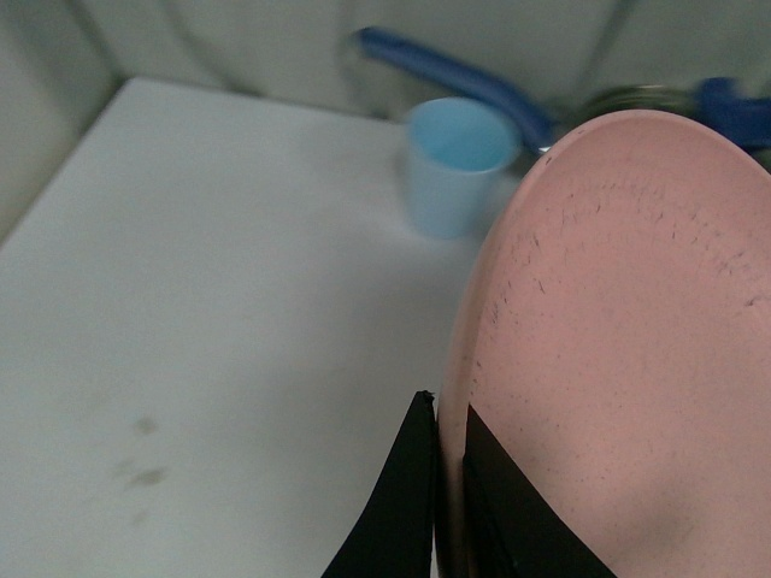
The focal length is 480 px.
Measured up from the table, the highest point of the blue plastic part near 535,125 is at 0.099 m.
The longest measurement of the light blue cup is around 0.101 m.
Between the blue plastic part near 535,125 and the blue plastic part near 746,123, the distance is 0.123 m.
